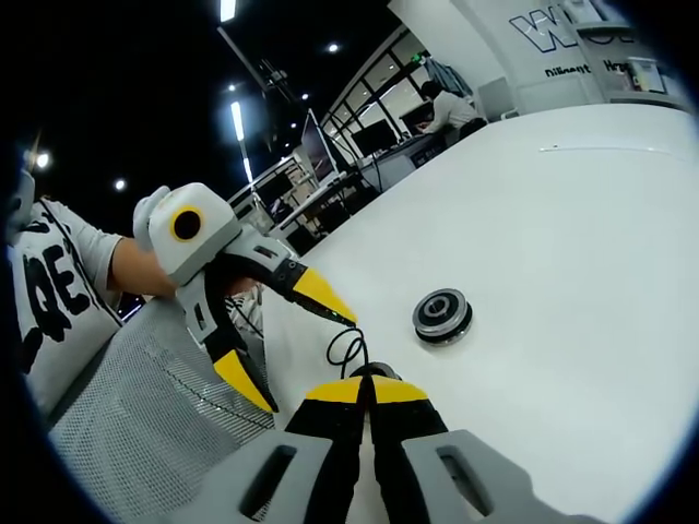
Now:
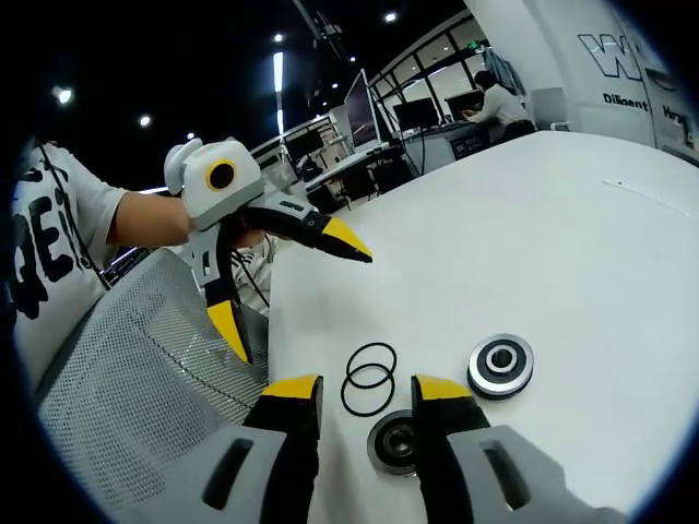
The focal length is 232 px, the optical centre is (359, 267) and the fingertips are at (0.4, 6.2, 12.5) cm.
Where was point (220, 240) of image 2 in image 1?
[207, 290]
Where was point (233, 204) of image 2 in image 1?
[208, 252]
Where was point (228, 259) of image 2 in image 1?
[223, 306]
